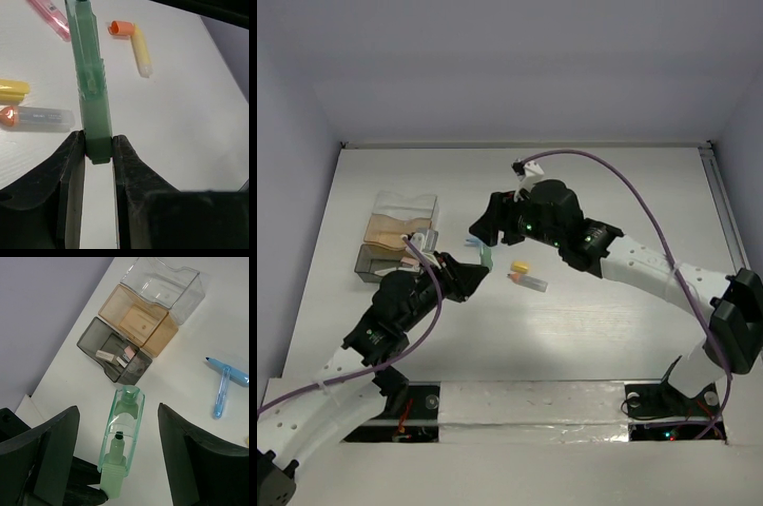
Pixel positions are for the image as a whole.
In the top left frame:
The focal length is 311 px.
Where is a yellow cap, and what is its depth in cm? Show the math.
Location: (6, 90)
Endpoints: (6, 100), (7, 79)
Size in the image = √((7 - 6)² + (100 - 79)²) = 21 px
Real size ≈ 2.2 cm
Distance = focal length · real size / size in the image = 311 · 2.2 / 21 = 32.6 cm
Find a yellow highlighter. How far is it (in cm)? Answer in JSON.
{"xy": [134, 46], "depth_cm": 53.0}
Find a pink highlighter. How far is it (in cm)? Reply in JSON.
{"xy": [43, 6], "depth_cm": 42.7}
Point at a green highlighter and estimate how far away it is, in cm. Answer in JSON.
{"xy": [92, 85], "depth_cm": 13.0}
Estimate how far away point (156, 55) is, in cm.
56.7
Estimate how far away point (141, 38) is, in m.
0.538
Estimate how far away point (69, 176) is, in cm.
9.2
